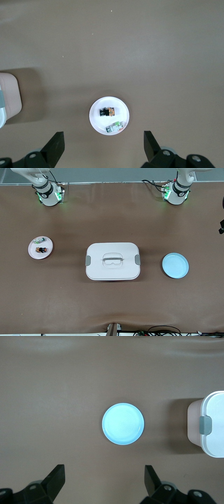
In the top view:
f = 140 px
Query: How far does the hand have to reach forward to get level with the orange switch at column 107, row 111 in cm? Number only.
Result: 43.4
